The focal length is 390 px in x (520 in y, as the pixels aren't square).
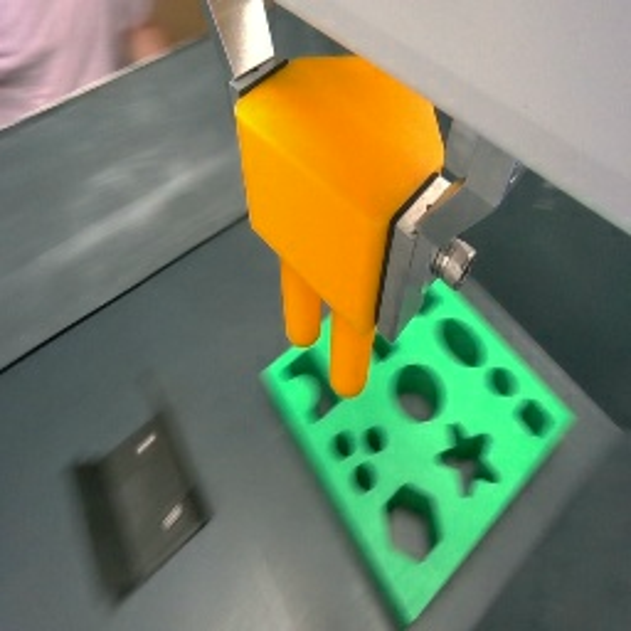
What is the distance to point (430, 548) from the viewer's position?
381 mm

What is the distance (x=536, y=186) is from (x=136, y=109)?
20.72 inches

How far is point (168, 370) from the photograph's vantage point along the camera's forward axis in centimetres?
49.3

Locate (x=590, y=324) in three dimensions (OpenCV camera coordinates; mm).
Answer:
(311, 7, 420)

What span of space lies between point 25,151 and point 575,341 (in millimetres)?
703

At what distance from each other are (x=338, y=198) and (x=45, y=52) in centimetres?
56.6

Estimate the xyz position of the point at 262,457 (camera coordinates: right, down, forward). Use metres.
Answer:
(-0.052, 0.121, 0.436)

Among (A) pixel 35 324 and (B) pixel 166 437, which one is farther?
(A) pixel 35 324

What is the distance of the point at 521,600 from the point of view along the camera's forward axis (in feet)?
1.13

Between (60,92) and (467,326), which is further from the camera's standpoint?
(60,92)

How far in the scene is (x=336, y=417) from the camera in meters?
0.40

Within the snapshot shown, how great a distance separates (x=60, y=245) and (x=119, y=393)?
0.18 meters

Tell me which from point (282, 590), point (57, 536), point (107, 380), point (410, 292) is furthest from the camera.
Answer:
point (107, 380)

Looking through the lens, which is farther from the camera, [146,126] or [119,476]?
[146,126]

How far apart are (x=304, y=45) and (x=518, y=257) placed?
0.42 metres

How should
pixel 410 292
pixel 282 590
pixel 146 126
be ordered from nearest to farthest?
pixel 410 292, pixel 282 590, pixel 146 126

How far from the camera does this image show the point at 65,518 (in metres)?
0.41

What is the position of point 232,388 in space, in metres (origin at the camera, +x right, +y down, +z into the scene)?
(-0.094, 0.068, 0.477)

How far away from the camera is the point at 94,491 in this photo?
403mm

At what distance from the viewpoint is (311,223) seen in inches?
5.31

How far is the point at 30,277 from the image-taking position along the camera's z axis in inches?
19.97

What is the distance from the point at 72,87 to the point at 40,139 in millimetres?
68

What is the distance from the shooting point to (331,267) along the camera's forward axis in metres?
0.14
